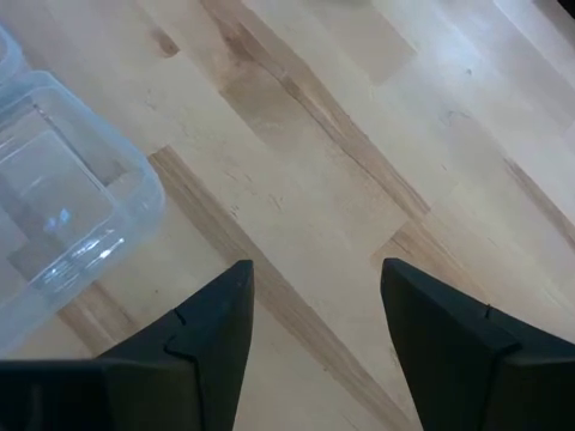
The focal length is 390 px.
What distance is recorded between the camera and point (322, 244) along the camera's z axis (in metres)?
0.23

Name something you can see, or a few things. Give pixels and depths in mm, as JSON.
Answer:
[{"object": "lid", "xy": [30, 204], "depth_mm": 204}]

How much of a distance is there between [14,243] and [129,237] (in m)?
0.06

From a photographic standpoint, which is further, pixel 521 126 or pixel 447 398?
pixel 521 126

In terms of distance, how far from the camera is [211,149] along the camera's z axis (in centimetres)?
22.9

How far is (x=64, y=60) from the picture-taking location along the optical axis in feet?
0.74

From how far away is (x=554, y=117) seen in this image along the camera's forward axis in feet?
0.93

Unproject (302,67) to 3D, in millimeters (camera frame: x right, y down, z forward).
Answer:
(10, -96, 253)

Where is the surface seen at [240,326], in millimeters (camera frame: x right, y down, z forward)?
(-10, 24, 84)

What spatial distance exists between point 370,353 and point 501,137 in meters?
0.18

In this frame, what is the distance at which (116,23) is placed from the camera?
9.29 inches

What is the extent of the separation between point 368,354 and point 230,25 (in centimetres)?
21.9

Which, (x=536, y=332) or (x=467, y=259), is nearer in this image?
(x=536, y=332)

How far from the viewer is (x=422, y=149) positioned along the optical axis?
25.6cm

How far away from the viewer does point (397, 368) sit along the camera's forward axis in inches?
8.67

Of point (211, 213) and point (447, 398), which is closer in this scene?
point (447, 398)

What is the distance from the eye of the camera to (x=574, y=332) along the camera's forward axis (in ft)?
0.81

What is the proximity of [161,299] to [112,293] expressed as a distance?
0.03 metres
